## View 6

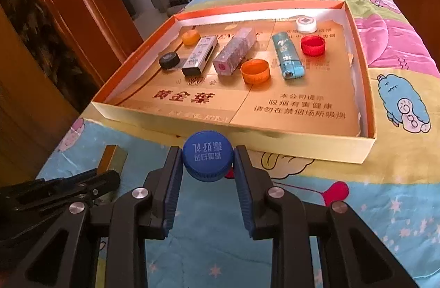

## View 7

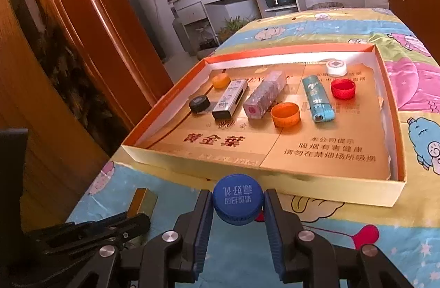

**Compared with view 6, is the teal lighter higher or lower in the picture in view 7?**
lower

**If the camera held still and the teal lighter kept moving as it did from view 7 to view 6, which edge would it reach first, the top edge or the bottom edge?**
the top edge

